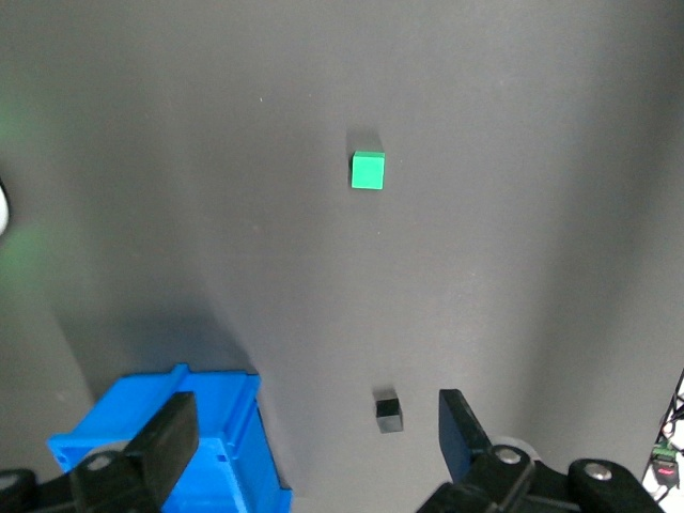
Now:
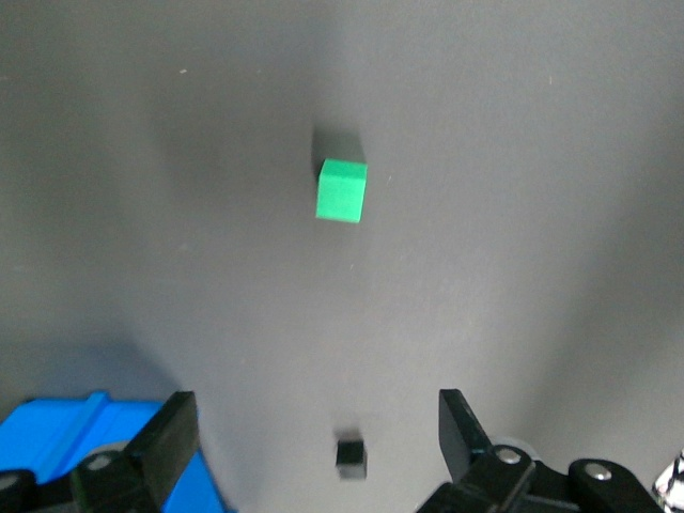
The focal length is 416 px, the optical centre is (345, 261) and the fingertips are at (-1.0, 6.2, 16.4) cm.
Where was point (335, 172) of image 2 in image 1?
[363, 155]
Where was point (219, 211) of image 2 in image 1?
[281, 194]
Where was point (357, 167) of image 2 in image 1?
[378, 153]
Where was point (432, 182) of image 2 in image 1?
[430, 162]
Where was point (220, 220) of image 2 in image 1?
[281, 202]
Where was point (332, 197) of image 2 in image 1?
[362, 172]
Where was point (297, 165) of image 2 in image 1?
[336, 157]
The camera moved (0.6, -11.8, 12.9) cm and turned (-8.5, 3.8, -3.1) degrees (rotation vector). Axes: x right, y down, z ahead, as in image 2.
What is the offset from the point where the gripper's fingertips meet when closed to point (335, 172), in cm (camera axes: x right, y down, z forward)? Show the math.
In image 1: (363, 155)
Lens distortion: small
With the camera's turn undone = (363, 155) rotated by (8.5, -3.8, 3.1) degrees = (343, 87)
Parallax in y = 87 - 172 = -85 px
Pixels from centre = 87 - 261 = -174 px
Depth = (focal length × move down - pixels from centre × move ahead) / parallax = (416 × (-11.8) - (-174) × 12.9) / (-85) = (-4908.8 - (-2244.6)) / (-85) = -2664.2 / (-85) = 31.3 cm
Right of the camera = (x - centre x) × depth / focal length = (335 - 345) × 31.3 / 416 = -0.8 cm
Down from the camera = (y - centre y) × depth / focal length = (172 - 261) × 31.3 / 416 = -6.7 cm
Offset = (right, down, depth) - fingertips = (-0.8, -6.7, 31.3) - (-1.0, 6.2, 16.4) = (0.2, -12.9, 14.9) cm
Is that point where the fingertips would close? no
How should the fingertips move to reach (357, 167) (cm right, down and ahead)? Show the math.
In image 1: (378, 153)
Lens distortion: small
With the camera's turn undone = (378, 153) rotated by (8.5, -3.8, 3.1) degrees = (359, 86)
Parallax in y = 86 - 167 = -81 px
Pixels from centre = 86 - 261 = -175 px
Depth = (focal length × move down - pixels from centre × move ahead) / parallax = (416 × (-11.8) - (-175) × 12.9) / (-81) = (-4908.8 - (-2257.5)) / (-81) = -2651.3 / (-81) = 32.7 cm
Right of the camera = (x - centre x) × depth / focal length = (357 - 345) × 32.7 / 416 = 0.9 cm
Down from the camera = (y - centre y) × depth / focal length = (167 - 261) × 32.7 / 416 = -7.4 cm
Offset = (right, down, depth) - fingertips = (0.9, -7.4, 32.7) - (-1.0, 6.2, 16.4) = (1.9, -13.6, 16.3) cm
Is that point where the fingertips would close? no
